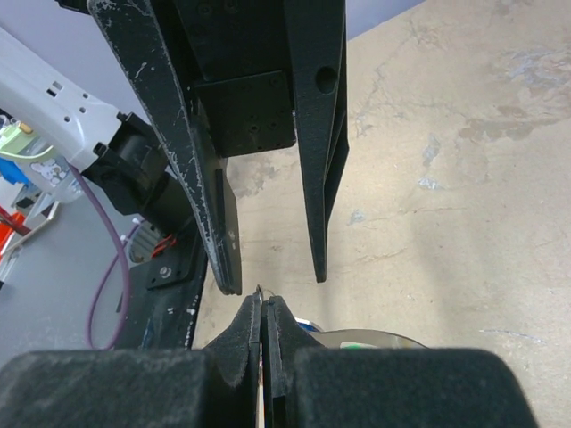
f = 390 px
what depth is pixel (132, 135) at 41.3 centimeters
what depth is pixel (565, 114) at 31.9 centimeters
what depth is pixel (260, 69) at 15.8 centimeters
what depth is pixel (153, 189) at 43.2 centimeters
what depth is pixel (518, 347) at 23.9 centimeters
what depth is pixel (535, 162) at 30.7 centimeters
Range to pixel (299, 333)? 9.7 centimeters
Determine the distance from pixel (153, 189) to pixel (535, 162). 36.7 centimeters
